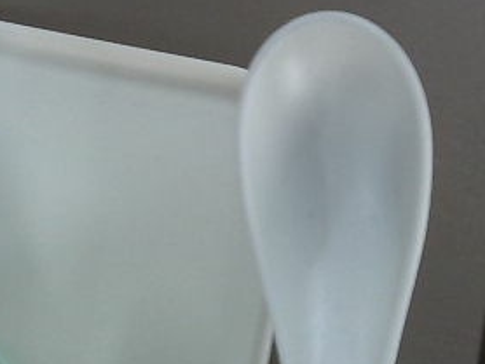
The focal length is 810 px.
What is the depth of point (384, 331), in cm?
15.6
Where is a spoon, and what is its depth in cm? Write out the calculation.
Pixel: (335, 168)
Edges: (260, 282), (414, 282)
Size in pixels = 414 - 260 = 154 px
Physical size ≈ 3.1 cm
Depth = focal length · physical size / size in pixels = 810 · 3.1 / 154 = 16.3 cm
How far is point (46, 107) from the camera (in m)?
0.34
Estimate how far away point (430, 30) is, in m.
0.33
